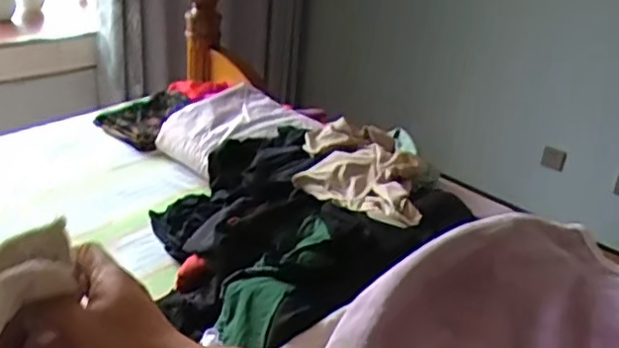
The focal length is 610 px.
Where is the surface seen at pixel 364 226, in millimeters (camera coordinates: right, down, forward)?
(84, 81, 941)

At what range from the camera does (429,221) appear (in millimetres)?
1009

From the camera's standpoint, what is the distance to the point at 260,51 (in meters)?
2.66

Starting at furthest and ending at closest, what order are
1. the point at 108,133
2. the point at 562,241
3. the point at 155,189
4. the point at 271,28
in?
1. the point at 271,28
2. the point at 108,133
3. the point at 155,189
4. the point at 562,241

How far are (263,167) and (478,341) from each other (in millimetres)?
578

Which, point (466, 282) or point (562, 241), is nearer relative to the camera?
point (466, 282)

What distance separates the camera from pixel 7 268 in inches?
14.88

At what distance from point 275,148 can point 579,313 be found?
26.13 inches

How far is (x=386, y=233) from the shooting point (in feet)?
3.08

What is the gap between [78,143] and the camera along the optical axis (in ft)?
5.11

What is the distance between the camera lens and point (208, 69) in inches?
73.70

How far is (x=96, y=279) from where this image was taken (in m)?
0.40

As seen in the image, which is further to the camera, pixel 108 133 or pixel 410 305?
pixel 108 133

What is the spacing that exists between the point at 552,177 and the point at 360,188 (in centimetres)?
189.6

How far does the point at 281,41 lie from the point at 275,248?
176.1 centimetres

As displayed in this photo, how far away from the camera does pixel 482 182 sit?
106.87 inches

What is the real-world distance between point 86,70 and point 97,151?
2.625 ft

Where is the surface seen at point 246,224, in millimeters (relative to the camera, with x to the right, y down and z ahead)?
(-101, 82, 987)

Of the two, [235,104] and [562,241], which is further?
[235,104]

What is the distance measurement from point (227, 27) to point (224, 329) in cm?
194.6

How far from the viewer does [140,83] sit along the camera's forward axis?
91.82 inches

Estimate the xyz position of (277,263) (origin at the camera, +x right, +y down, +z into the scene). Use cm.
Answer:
(-4.6, 12.9, 88.5)

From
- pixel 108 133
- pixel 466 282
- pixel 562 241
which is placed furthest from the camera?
pixel 108 133
